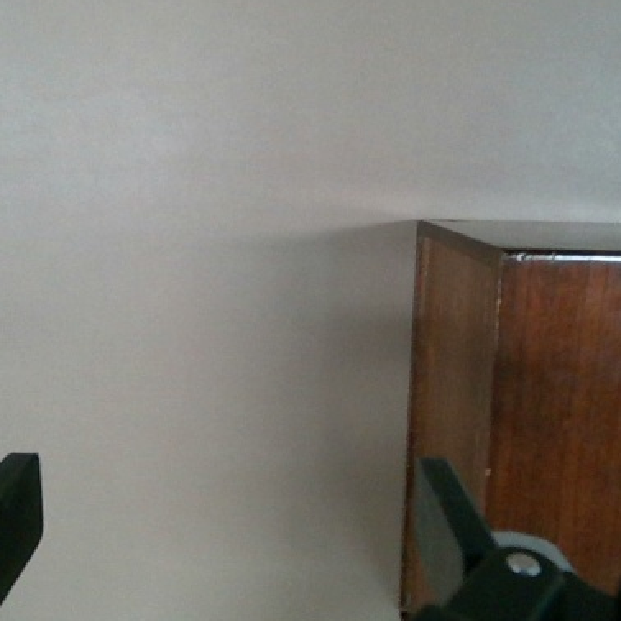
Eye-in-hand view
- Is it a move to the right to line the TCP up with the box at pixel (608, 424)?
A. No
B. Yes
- B
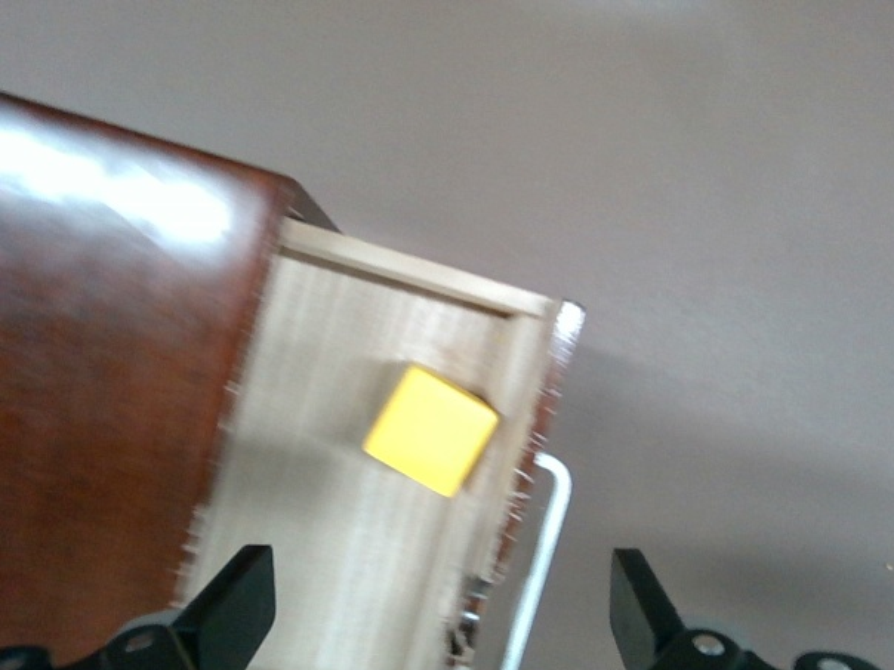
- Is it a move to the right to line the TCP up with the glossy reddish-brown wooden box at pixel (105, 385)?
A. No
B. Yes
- A
